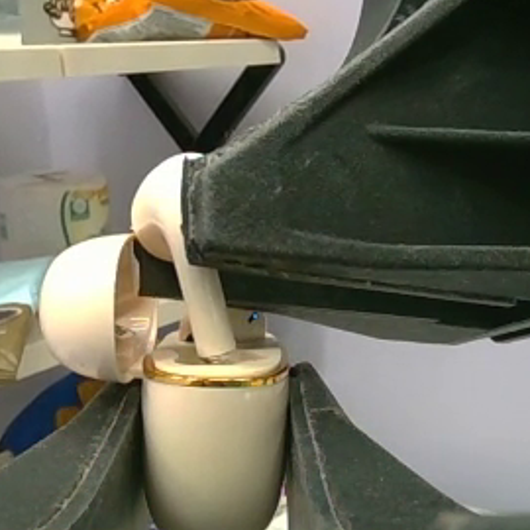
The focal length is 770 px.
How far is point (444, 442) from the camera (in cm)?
78.7
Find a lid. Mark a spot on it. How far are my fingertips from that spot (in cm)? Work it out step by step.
Where the fingertips would meet: at (221, 383), depth ≈ 14.9 cm
Lid: at (99, 324), depth ≈ 11.7 cm
Forward = object depth - fingertip depth = 11.7 - 14.9 = -3.2 cm
Right of the fingertips ≈ -1.7 cm
Down from the fingertips ≈ -1.3 cm
Total distance = √(forward² + right² + down²) = √((-3.2)² + (-1.7)² + (-1.3)²) = 3.8 cm
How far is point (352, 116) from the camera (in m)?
0.121
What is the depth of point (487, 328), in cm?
15.3
